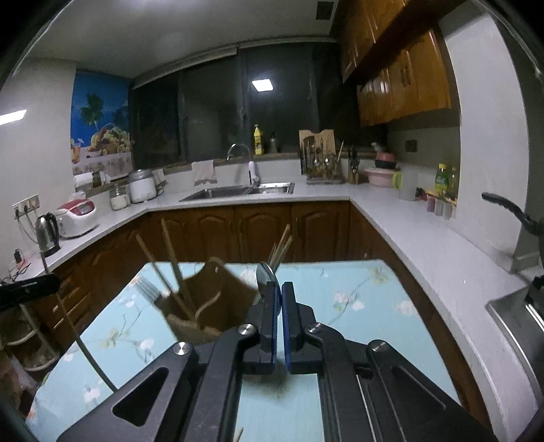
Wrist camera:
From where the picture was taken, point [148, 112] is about 174 centimeters away.
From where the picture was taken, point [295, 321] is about 8 centimeters away.
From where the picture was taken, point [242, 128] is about 175 centimeters away.
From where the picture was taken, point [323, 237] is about 131 centimeters away.
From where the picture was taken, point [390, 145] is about 157 centimeters away.
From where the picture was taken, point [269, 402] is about 23 centimeters away.
